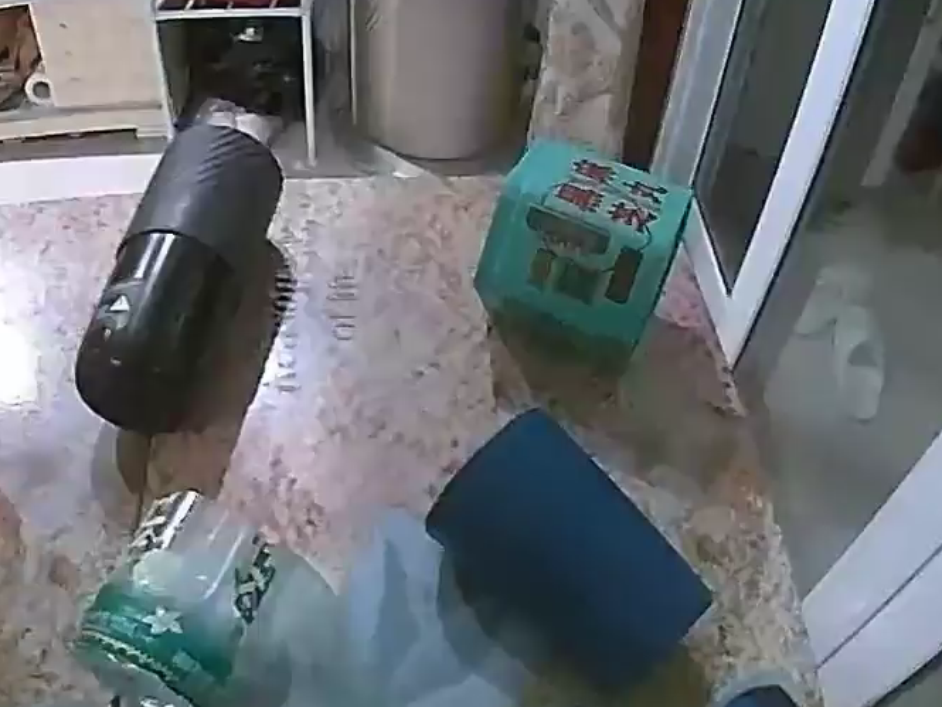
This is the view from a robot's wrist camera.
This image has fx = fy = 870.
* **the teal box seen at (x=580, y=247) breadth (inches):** 4
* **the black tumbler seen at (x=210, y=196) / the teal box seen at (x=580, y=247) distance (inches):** 8
